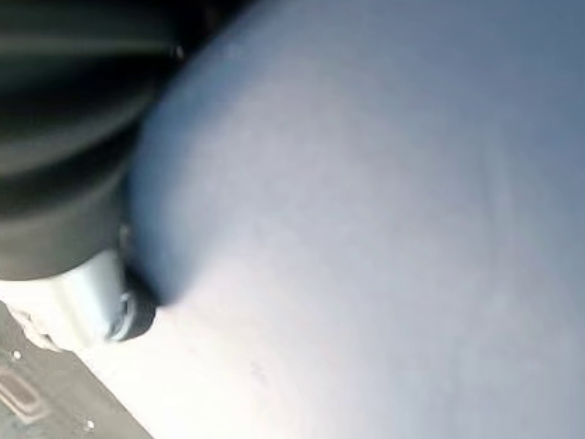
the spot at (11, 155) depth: 0.094 meters
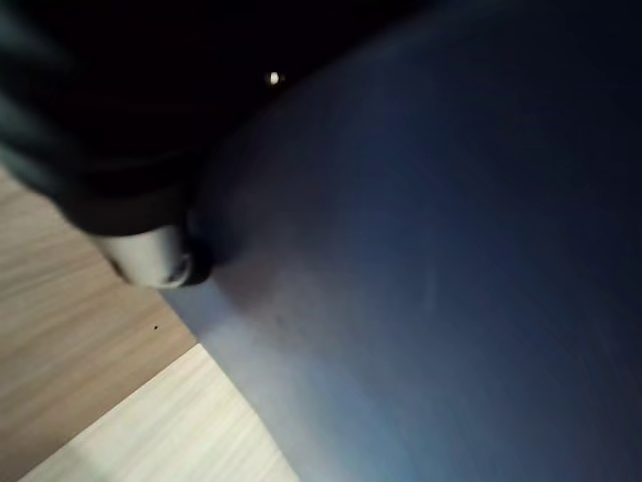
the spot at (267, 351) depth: 0.110 meters
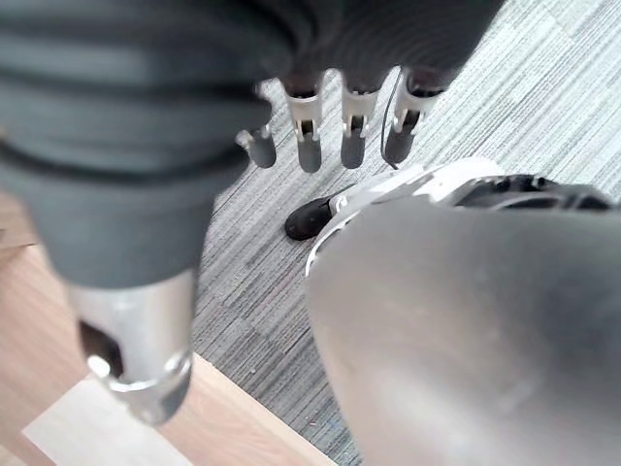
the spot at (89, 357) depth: 0.066 meters
